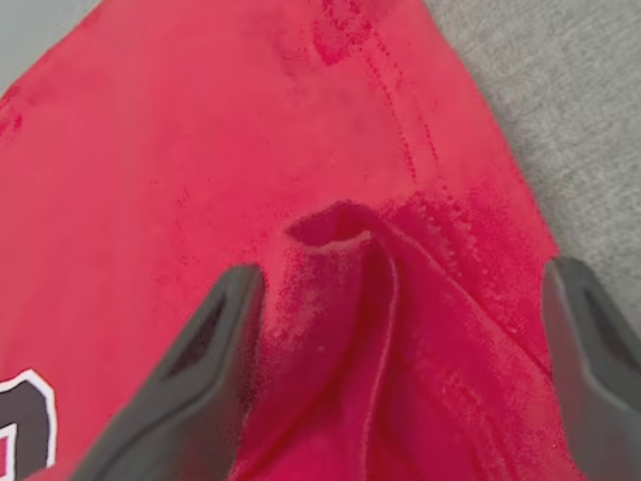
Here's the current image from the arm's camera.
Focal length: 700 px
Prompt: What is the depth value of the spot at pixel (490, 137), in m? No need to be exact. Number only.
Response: 0.13

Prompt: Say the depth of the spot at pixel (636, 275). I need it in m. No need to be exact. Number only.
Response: 0.11

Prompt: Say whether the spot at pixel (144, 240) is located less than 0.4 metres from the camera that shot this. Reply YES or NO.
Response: YES

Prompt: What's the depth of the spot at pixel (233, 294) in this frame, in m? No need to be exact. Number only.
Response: 0.10

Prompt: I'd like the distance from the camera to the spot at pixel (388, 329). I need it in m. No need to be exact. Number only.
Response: 0.12

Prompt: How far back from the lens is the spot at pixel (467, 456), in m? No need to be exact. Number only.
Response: 0.11

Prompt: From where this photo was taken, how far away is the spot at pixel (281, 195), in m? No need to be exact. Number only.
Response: 0.15

